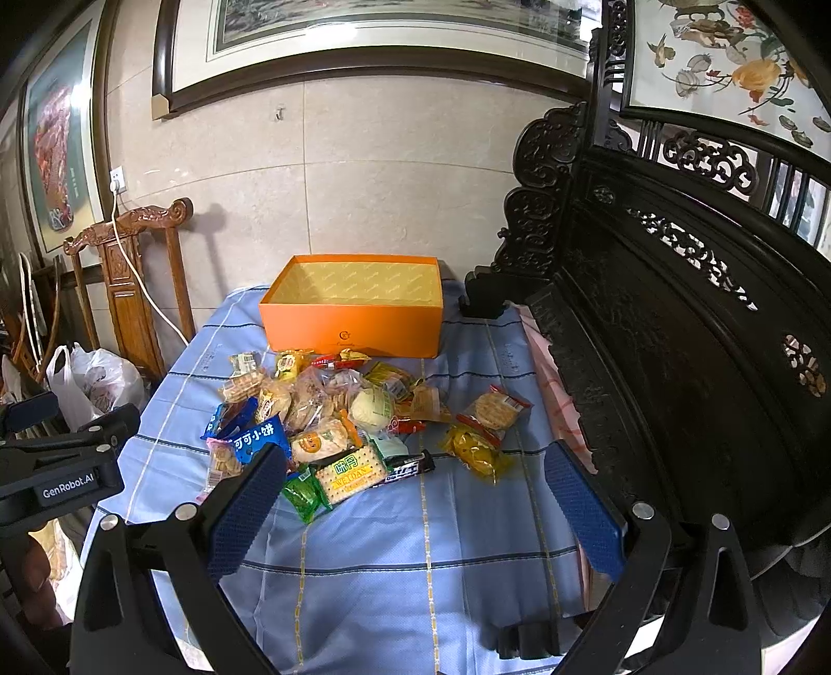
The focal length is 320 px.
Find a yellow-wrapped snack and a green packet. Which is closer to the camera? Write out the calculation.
Yellow-wrapped snack: at (483, 458), depth ≈ 41.9 cm
Green packet: at (301, 490), depth ≈ 36.3 cm
Compare the depths: 36.3 < 41.9
Closer to the camera: green packet
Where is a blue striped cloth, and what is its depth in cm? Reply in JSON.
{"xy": [405, 580], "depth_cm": 31.2}
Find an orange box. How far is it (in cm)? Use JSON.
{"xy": [379, 306], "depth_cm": 53.6}
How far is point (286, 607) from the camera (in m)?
0.27
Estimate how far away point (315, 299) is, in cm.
73.6
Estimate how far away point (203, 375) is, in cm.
54.2
